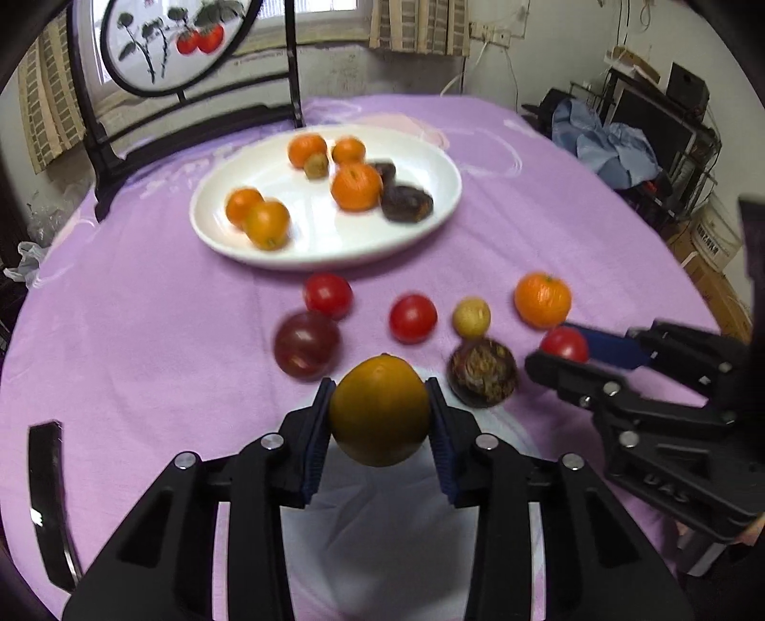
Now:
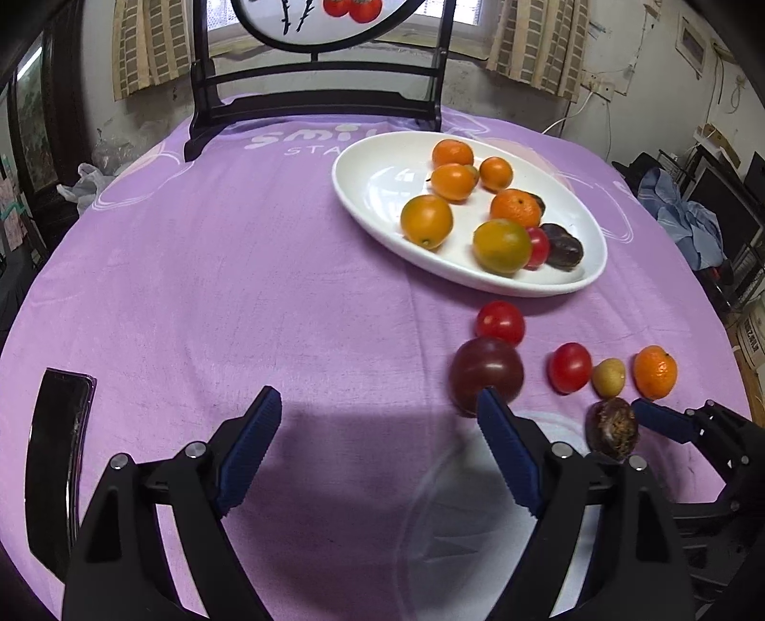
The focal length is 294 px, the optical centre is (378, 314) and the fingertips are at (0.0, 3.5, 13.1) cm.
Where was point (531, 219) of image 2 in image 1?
[369, 187]
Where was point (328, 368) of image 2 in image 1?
[196, 366]
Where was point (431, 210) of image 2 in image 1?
[265, 212]
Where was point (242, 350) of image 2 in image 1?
[142, 367]
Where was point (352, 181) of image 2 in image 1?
[210, 207]
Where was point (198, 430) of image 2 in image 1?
[123, 434]
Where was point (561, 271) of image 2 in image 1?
[405, 226]
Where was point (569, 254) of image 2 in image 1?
[409, 208]
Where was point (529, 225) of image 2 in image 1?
[367, 193]
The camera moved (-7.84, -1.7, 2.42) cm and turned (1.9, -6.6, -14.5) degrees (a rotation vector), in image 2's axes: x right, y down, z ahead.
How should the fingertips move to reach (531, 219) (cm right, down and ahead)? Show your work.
Match in image 1: (369, 187)
Lens distortion: too large to triangulate
Depth by eye ≈ 20.1 cm
Right of the camera ≈ 12.1 cm
Down from the camera ≈ -7.5 cm
Offset = (right, down, depth) - fingertips = (12.1, -7.5, 20.1) - (0.0, 3.5, 13.1) = (12.1, -11.0, 7.0) cm
Between the fingers? no
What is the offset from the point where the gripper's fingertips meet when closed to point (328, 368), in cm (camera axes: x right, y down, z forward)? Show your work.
Match in image 1: (196, 366)
Lens distortion: too large to triangulate
Depth by eye ≈ 15.1 cm
Right of the camera = (x - centre x) · depth / focal length = (328 - 378) · 15.1 / 294 = -2.6 cm
Down from the camera = (y - centre y) · depth / focal length = (368 - 314) · 15.1 / 294 = 2.8 cm
Offset = (right, down, depth) - fingertips = (-2.6, 2.8, 15.1) - (0.0, 3.5, 13.1) = (-2.6, -0.7, 2.0) cm
Between the fingers? no
